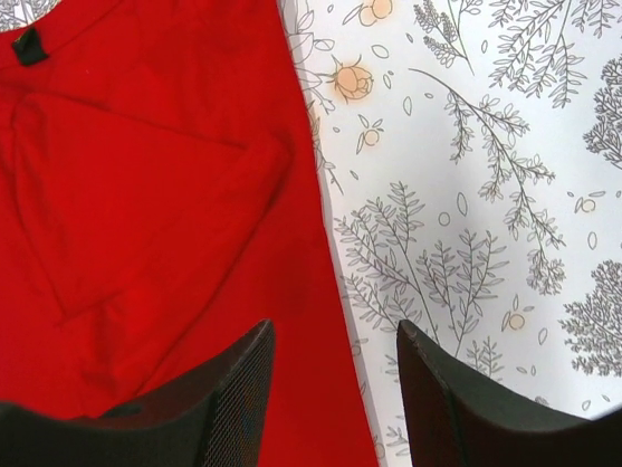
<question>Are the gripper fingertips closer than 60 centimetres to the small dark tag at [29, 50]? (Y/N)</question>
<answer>Y</answer>
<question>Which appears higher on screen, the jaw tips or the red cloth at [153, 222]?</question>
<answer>the red cloth at [153, 222]</answer>
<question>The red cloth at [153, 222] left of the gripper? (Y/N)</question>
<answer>Y</answer>
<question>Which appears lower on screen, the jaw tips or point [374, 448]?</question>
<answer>point [374, 448]</answer>
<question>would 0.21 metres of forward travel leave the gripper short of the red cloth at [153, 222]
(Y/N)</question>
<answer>N</answer>
